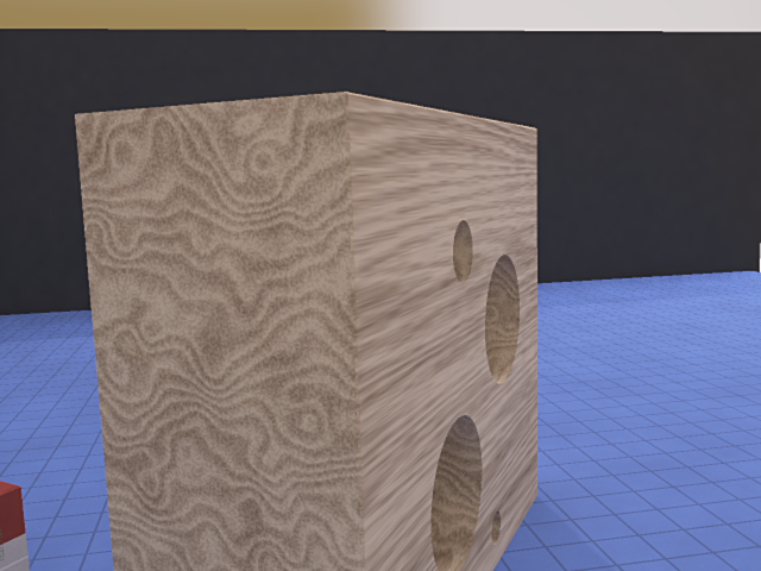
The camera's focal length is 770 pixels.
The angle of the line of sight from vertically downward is 82 degrees.
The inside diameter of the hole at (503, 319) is 1.7 in.
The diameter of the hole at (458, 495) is 1.8 in.
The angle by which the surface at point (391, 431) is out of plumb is 0 degrees.
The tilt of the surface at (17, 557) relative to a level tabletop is 90 degrees.
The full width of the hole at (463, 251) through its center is 0.7 in.
